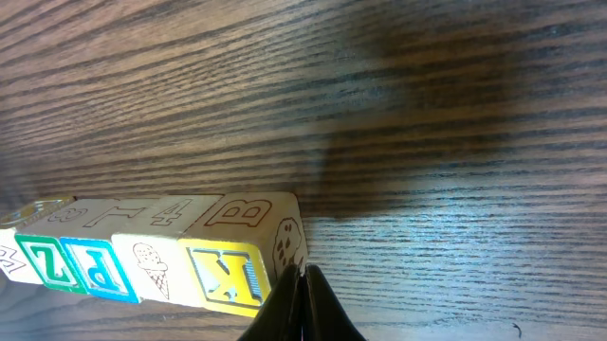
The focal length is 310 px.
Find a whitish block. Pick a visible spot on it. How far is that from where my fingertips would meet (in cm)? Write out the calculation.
Where the fingertips would meet: at (300, 282), depth ≈ 9.5 cm
Whitish block: at (146, 246), depth ≈ 9.8 cm
Forward = object depth - fingertip depth = 9.8 - 9.5 = 0.3 cm
Right of the fingertips ≈ -4.9 cm
Down from the fingertips ≈ -1.0 cm
Total distance = √(forward² + right² + down²) = √(0.3² + (-4.9)² + (-1.0)²) = 5.0 cm
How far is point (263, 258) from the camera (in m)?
0.08
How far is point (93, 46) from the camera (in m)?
0.11
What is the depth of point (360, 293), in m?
0.12
